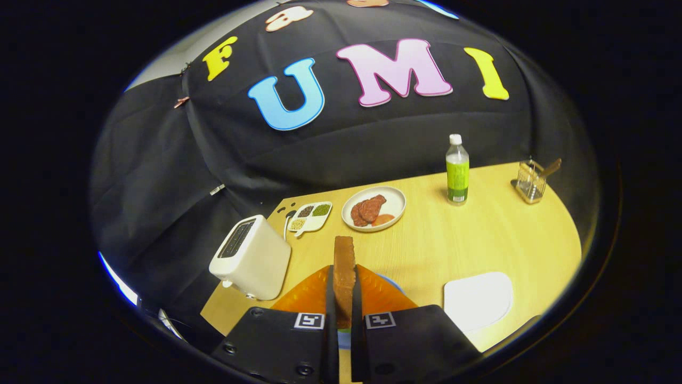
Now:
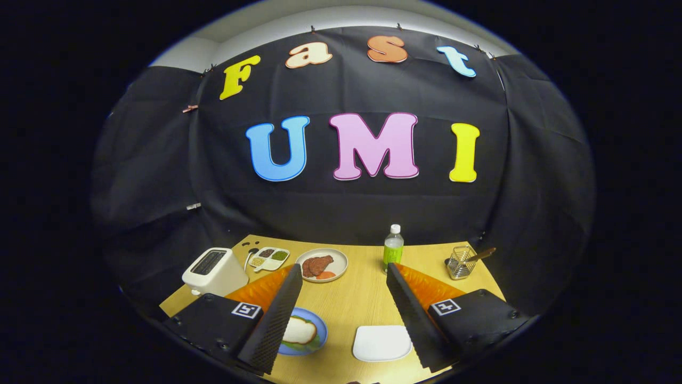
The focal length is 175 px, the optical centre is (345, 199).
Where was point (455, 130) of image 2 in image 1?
[469, 52]
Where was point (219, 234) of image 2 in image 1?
[252, 209]
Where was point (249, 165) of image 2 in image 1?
[261, 123]
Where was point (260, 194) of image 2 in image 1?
[283, 149]
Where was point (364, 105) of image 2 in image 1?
[368, 37]
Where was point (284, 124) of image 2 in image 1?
[287, 71]
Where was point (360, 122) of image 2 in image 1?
[371, 50]
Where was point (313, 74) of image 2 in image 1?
[301, 27]
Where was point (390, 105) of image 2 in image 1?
[395, 34]
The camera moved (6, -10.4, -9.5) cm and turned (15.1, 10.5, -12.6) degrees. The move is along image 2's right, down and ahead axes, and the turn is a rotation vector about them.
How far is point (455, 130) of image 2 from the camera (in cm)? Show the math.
Same point in image 1: (469, 52)
Lens distortion: too large to triangulate
Depth ~ 55.6 cm
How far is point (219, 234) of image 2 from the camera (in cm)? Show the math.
Same point in image 1: (252, 209)
Lens distortion: too large to triangulate
Depth ~ 95.0 cm
